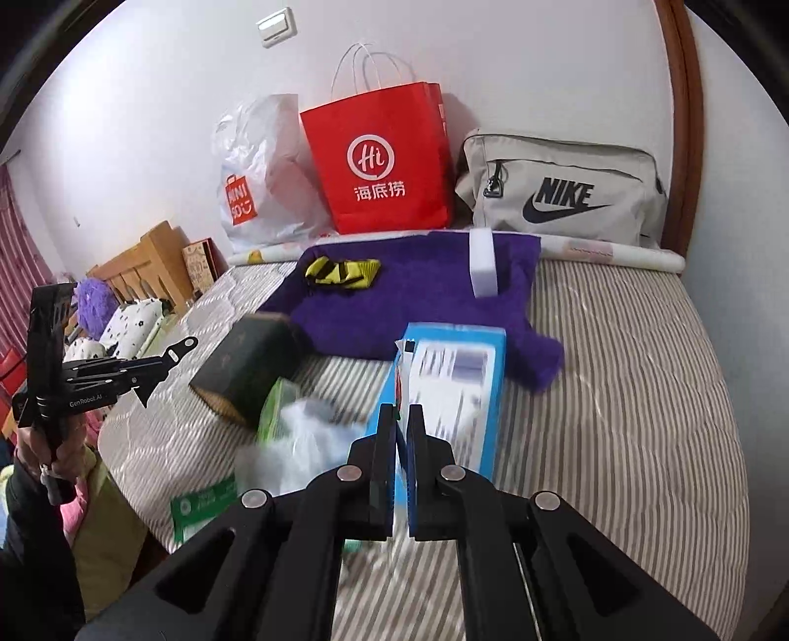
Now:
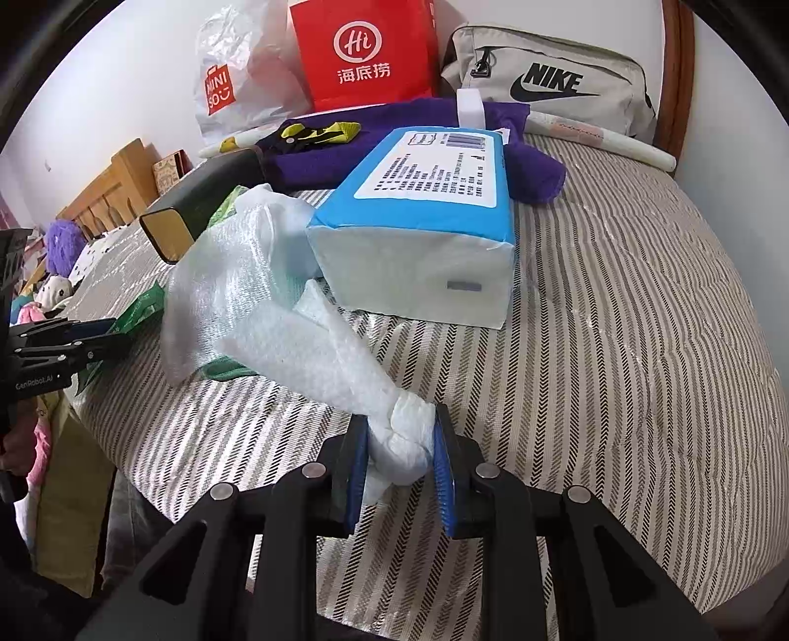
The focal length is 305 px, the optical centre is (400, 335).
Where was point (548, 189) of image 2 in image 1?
[546, 374]
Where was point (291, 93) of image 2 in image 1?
[310, 204]
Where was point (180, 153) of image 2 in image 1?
[208, 242]
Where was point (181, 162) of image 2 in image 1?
[210, 251]
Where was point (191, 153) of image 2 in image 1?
[219, 244]
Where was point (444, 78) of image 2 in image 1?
[457, 195]
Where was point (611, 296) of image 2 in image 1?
[578, 486]
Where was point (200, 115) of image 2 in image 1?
[225, 222]
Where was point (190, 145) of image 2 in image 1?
[218, 236]
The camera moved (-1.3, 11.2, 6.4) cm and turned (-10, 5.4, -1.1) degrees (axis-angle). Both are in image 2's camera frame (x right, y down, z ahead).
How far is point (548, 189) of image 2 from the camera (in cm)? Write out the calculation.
Match in image 1: (546, 374)
Lens distortion: too large to triangulate
Depth by eye ≈ 20.4 cm
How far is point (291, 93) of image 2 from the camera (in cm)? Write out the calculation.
Match in image 1: (310, 204)
Lens distortion: too large to triangulate
Depth by eye ≈ 41.2 cm
